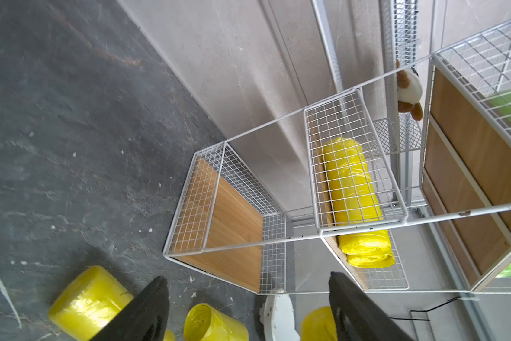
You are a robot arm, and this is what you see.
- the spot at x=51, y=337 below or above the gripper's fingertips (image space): below
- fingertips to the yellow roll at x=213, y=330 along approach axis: 10.9cm
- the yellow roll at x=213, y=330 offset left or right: 5.5cm left
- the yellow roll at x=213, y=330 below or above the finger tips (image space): below
